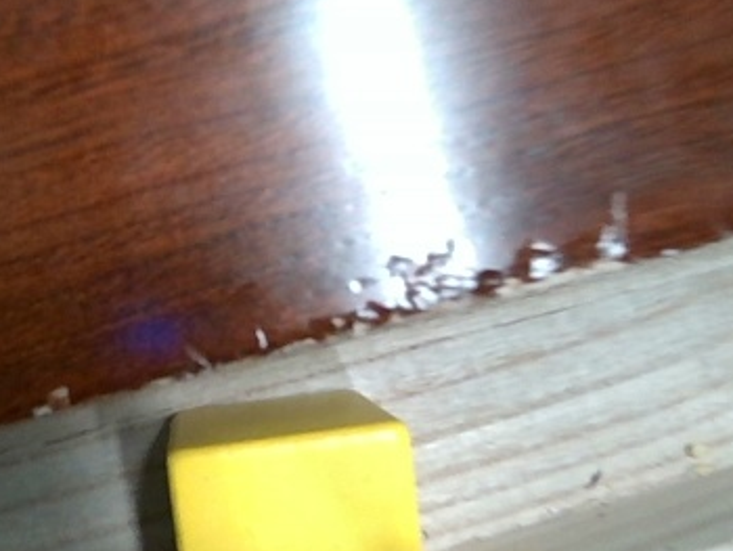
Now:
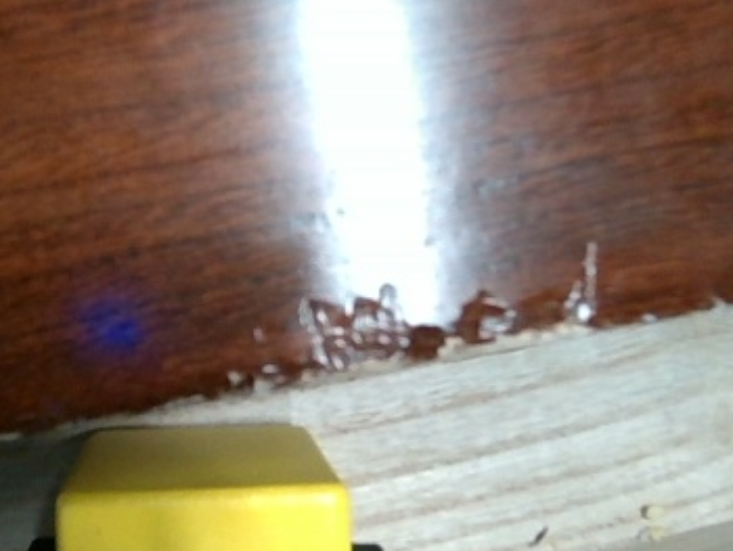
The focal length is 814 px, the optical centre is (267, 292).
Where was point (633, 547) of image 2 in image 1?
[682, 483]
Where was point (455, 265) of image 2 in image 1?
[507, 219]
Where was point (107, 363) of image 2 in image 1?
[236, 317]
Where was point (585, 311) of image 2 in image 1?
[618, 249]
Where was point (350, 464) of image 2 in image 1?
[419, 423]
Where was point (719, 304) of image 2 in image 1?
[730, 236]
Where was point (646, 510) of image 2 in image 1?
[690, 448]
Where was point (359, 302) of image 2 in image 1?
[431, 256]
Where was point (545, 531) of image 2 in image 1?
[599, 473]
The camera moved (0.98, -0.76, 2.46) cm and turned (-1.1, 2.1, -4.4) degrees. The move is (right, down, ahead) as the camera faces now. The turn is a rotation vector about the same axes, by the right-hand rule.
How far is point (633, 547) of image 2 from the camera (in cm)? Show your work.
Same point in image 1: (682, 483)
Lens distortion: small
With the camera's turn undone = (682, 483) rotated by (1.1, -2.1, 4.4) degrees = (629, 493)
Shift in y = 493 - 547 = -54 px
Pixels from centre = 493 - 292 = 201 px
Depth = (focal length · move down - pixels from centre · move ahead) / shift = (814 · (-0.76) - 201 · 2.46) / (-54) = (-618.64 - 494.46) / (-54) = -1113.1 / (-54) = 20.6 cm
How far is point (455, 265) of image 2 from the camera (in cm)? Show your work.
Same point in image 1: (507, 219)
Lens distortion: small
With the camera's turn undone = (507, 219) rotated by (1.1, -2.1, 4.4) degrees = (481, 221)
Shift in y = 221 - 265 = -44 px
Pixels from centre = 221 - 292 = -71 px
Depth = (focal length · move down - pixels from centre · move ahead) / shift = (814 · (-0.76) - (-71) · 2.46) / (-44) = (-618.64 - (-174.66)) / (-44) = -443.98 / (-44) = 10.1 cm
